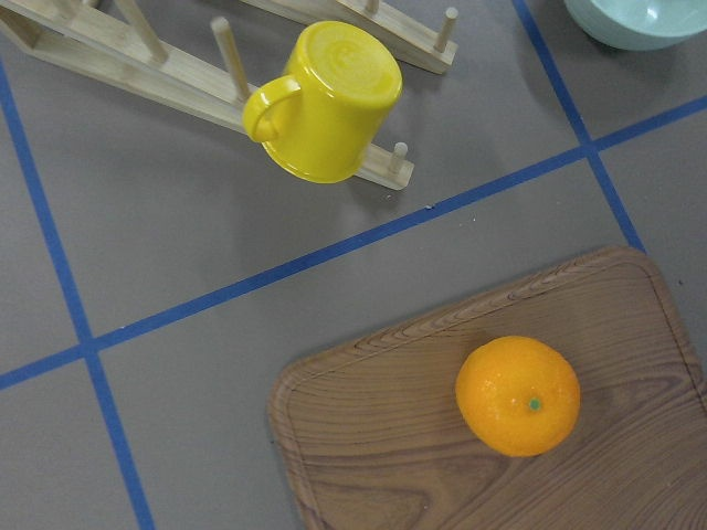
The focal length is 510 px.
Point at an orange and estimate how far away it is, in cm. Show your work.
Position in the image: (518, 395)
Opposite edges: (471, 431), (566, 360)
Apparent span = sqrt((566 - 471)^2 + (431 - 360)^2) = 119 px
Physical span: about 7.3 cm
Distance from the camera = focal length * physical span / apparent span = 510 * 7.3 / 119 = 31.3 cm
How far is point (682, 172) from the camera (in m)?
0.40
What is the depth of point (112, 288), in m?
0.37
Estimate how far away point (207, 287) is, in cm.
37.4
